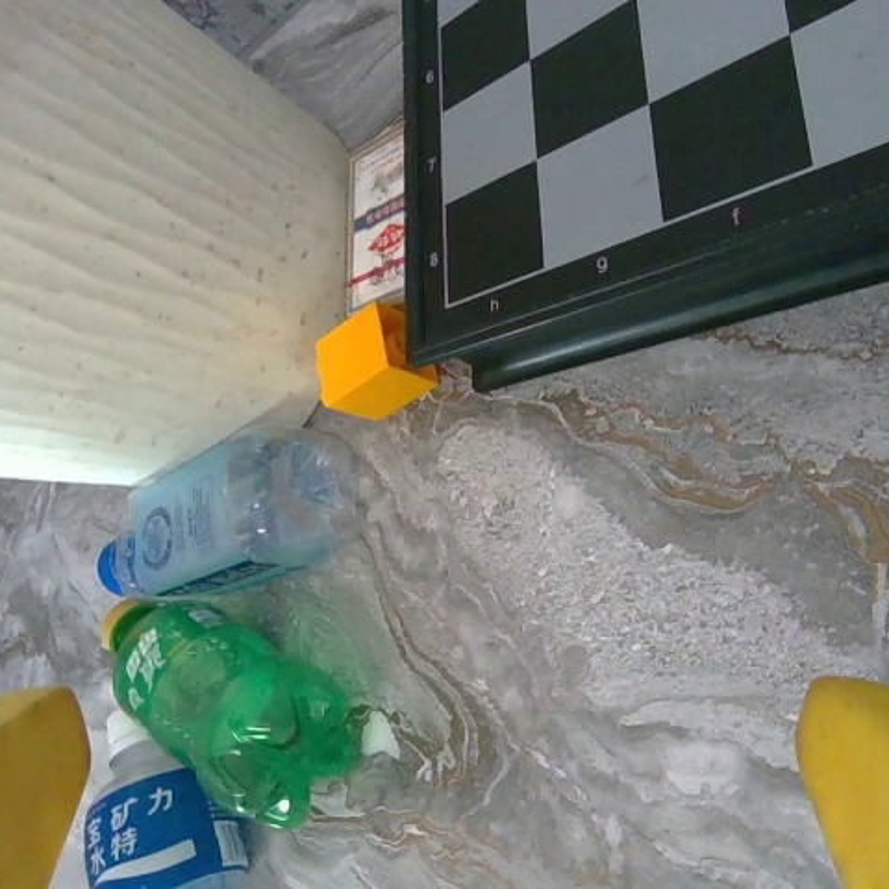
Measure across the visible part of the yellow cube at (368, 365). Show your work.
True span ≈ 4.5 cm
Opposite edges: (344, 320), (394, 414)
Span in pixels = √((394 − 344)² + (414 − 320)²) = 106 px
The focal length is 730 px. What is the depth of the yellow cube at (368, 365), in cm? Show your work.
Depth = focal length × true span / span in pixels = 730 × 4.5 / 106 = 31.0 cm
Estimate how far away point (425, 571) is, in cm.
29.3
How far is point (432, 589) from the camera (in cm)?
28.8
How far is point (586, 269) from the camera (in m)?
0.218
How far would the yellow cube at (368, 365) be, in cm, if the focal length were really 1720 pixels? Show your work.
Depth = focal length × true span / span in pixels = 1720 × 4.5 / 106 = 73.0 cm
